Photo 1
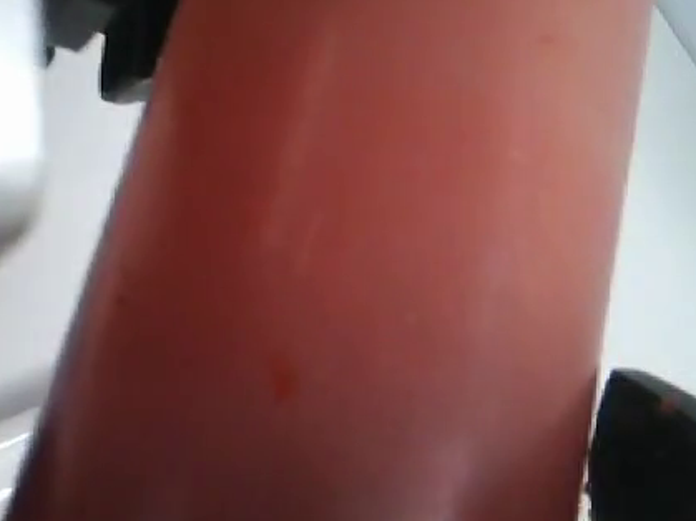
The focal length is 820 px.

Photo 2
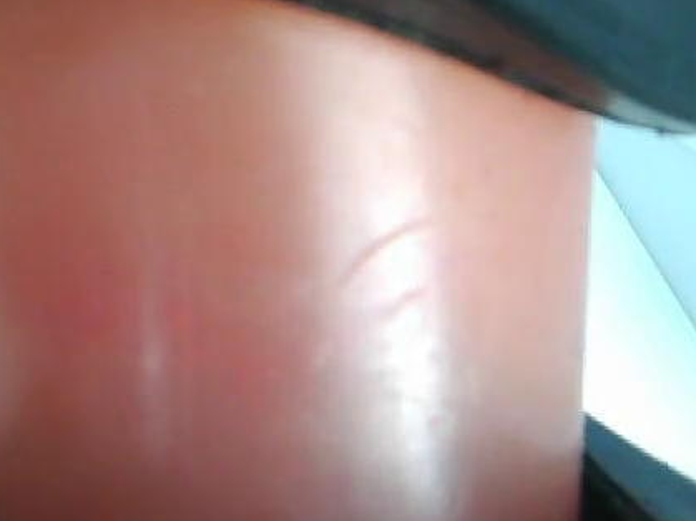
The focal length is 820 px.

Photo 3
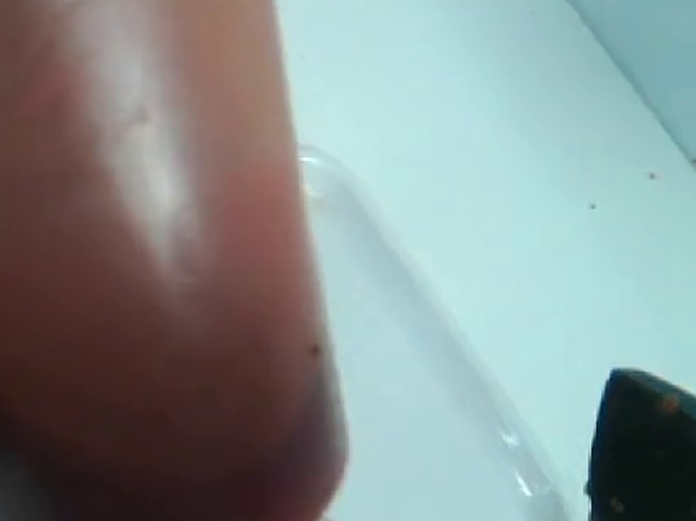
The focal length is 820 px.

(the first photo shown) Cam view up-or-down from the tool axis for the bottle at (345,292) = up
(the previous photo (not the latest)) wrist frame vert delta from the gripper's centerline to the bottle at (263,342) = up by 4.3 centimeters
